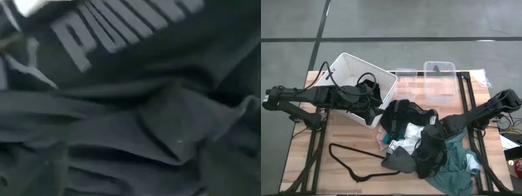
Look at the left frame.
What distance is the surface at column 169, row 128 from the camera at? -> 0.108m
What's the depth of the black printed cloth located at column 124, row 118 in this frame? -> 0.115m
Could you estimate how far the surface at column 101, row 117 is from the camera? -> 0.117m
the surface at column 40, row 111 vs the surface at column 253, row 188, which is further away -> the surface at column 40, row 111
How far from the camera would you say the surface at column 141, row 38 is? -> 0.104m
